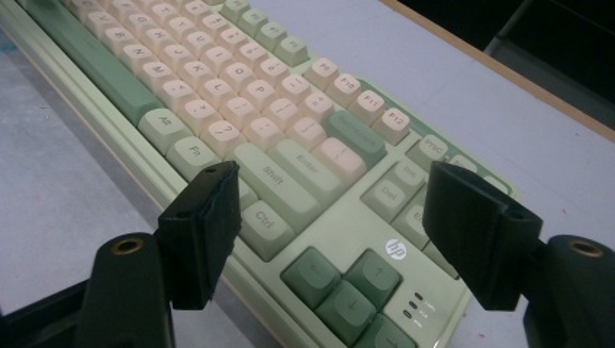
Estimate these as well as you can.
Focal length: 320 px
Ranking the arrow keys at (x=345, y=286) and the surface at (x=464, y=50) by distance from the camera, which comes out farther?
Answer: the surface at (x=464, y=50)
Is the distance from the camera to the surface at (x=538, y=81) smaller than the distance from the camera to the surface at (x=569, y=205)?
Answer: no
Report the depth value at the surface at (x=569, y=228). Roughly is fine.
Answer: 23 centimeters
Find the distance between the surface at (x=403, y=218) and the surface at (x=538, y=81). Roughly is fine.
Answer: 163 centimeters
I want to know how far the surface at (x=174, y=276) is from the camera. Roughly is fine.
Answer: 7 centimeters
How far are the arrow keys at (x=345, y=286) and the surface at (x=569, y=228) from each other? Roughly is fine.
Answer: 20 centimeters
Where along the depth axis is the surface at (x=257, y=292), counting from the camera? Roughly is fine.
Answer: 12 centimeters
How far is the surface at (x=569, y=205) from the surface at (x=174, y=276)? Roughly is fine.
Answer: 29 centimeters
